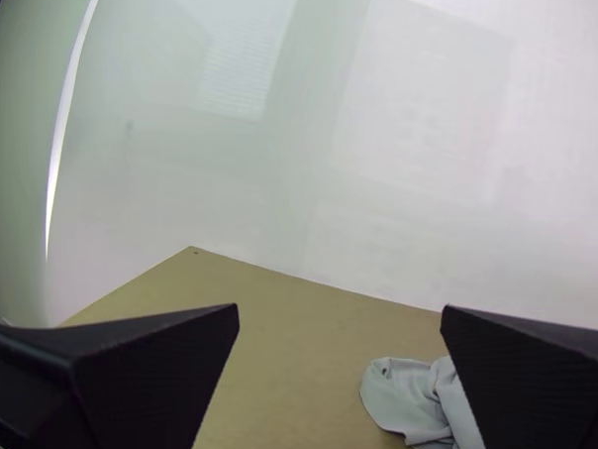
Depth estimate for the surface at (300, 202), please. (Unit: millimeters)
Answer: Roughly 562 mm.
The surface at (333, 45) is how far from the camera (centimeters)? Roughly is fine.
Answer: Roughly 50 cm.
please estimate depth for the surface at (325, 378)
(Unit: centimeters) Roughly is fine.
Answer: Roughly 32 cm.
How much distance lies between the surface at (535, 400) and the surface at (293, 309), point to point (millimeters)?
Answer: Roughly 415 mm.
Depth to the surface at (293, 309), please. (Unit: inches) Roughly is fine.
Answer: Roughly 18 in.
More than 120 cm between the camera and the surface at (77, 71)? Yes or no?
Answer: No.
